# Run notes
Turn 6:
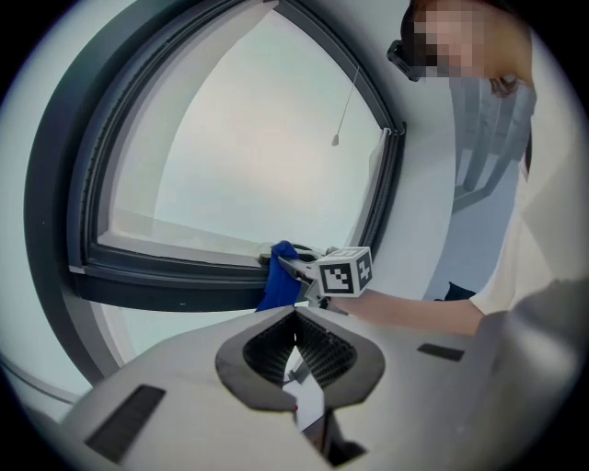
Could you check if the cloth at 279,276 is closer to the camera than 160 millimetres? Nope
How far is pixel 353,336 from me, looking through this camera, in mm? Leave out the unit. 63
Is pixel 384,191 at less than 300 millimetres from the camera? Nope
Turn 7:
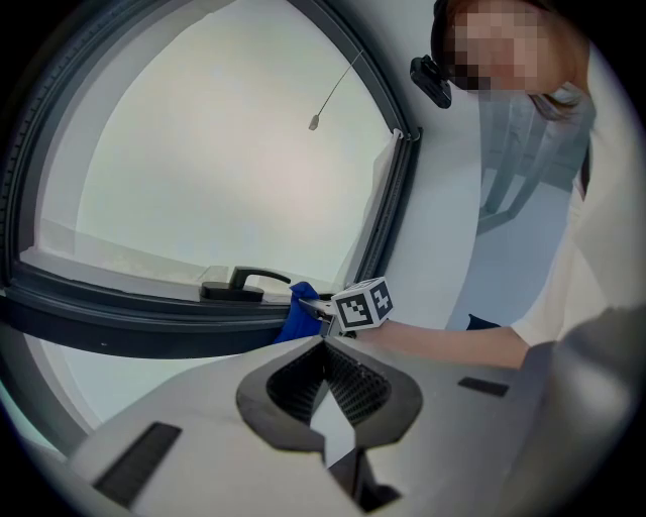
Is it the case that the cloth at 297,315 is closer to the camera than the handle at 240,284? Nope
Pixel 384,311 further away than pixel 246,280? Nope
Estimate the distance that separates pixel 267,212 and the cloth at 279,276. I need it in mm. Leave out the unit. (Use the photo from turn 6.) 154
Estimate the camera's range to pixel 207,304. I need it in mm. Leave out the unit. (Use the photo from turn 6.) 234
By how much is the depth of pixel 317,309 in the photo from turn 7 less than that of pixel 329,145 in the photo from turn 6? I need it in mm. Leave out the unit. 86
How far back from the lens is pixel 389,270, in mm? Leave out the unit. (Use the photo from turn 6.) 523
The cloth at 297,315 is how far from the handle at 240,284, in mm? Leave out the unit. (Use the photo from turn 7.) 140
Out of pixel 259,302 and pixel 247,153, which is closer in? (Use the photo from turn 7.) pixel 247,153
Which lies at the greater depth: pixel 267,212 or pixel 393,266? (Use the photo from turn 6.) pixel 393,266
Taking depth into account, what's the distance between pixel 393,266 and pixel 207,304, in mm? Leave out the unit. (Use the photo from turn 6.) 661
